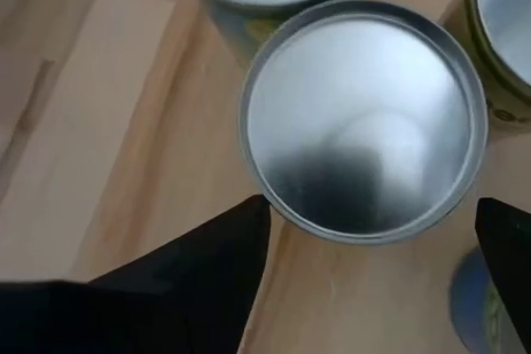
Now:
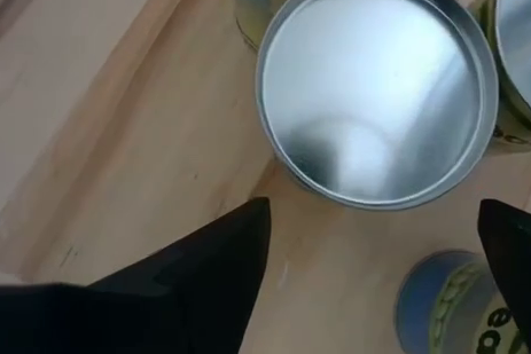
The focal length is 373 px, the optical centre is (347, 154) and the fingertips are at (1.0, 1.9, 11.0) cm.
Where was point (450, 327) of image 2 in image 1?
[502, 324]
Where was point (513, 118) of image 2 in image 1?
[519, 102]
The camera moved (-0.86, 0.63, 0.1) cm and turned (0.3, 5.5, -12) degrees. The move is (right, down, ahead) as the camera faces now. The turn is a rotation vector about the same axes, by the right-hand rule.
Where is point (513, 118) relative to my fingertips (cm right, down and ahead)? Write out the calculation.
Match in image 1: (519, 102)
Lens distortion: small
Without the rotation = (519, 102) rotated by (-0.3, -5.5, 12) degrees = (484, 138)
Parallax in x = 484 - 513 = -29 px
Pixels from centre = 484 - 347 = 137 px
Depth = (focal length * move right - pixels from centre * move ahead) / parallax = (373 * (-0.86) - 137 * 0.1) / (-29) = (-320.78 - 13.7) / (-29) = -334.48 / (-29) = 11.5 cm
Right of the camera = (x - centre x) * depth / focal length = (513 - 347) * 11.5 / 373 = 5.1 cm
Down from the camera = (y - centre y) * depth / focal length = (118 - 154) * 11.5 / 373 = -1.1 cm
Offset = (right, down, depth) - fingertips = (5.1, -1.1, 11.5) - (1.0, 1.9, 11.0) = (4.1, -3.0, 0.5) cm
Between the fingers? no
